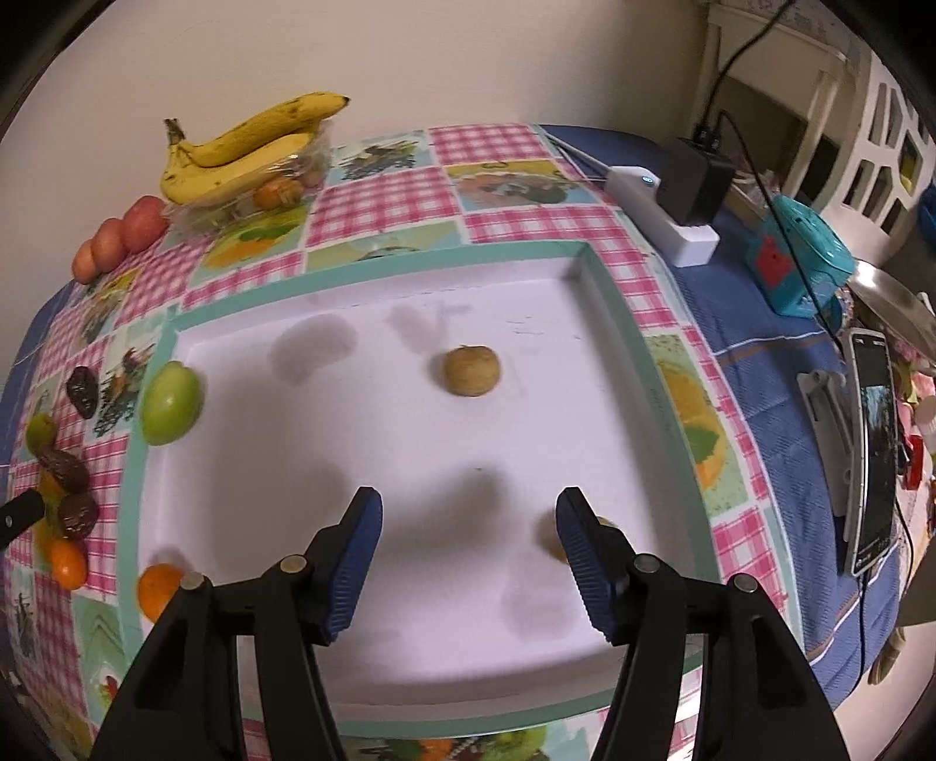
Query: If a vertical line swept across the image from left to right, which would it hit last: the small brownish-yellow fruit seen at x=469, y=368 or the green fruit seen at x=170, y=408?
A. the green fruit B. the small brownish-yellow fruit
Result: B. the small brownish-yellow fruit
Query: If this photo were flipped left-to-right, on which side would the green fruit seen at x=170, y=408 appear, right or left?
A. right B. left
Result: A. right
